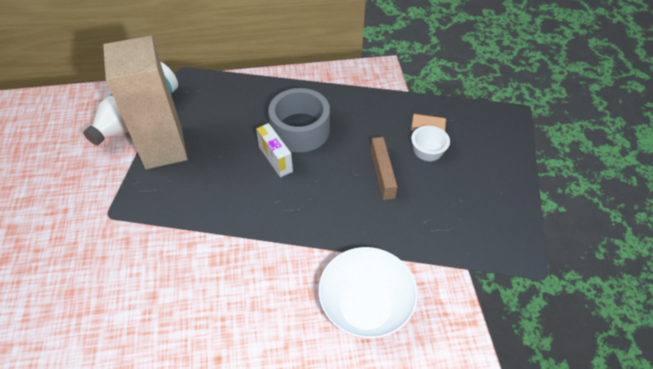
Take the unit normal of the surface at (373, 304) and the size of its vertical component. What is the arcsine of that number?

90 degrees

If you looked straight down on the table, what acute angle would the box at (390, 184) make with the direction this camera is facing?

8 degrees

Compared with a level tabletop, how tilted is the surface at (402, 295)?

55 degrees

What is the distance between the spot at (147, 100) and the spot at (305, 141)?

9.4 in

